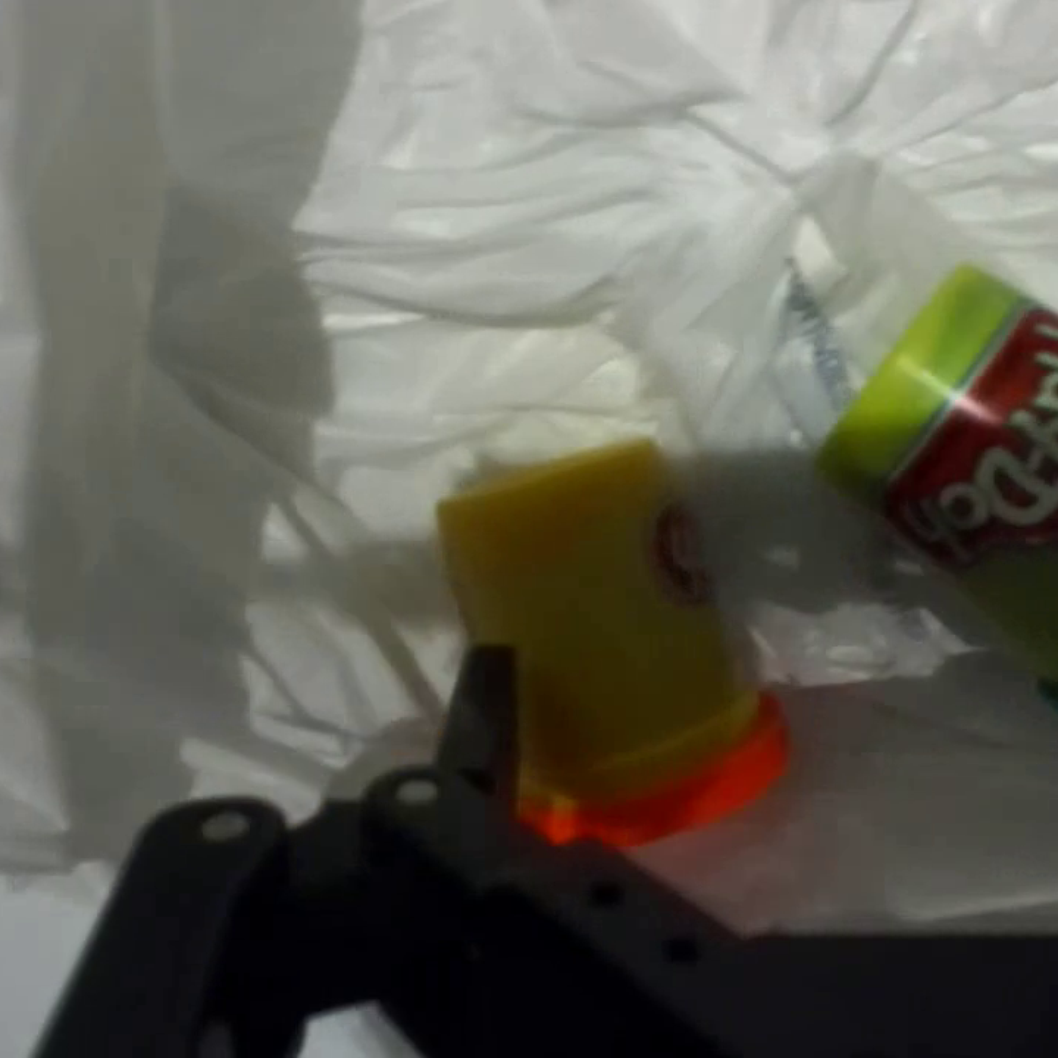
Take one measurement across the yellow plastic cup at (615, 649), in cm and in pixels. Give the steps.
Actual size ≈ 5.8 cm
Opposite edges: (559, 460), (670, 831)
Apparent size = √((670 - 559)² + (831 - 460)²) = 387 px
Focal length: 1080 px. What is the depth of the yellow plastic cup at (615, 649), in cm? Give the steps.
Distance = focal length × actual size / apparent size = 1080 × 5.8 / 387 = 16.2 cm
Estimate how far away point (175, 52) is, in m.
0.171
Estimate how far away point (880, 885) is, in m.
0.167
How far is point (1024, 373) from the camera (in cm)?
13.8
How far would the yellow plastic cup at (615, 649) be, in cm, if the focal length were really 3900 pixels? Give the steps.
Distance = focal length × actual size / apparent size = 3900 × 5.8 / 387 = 58.4 cm
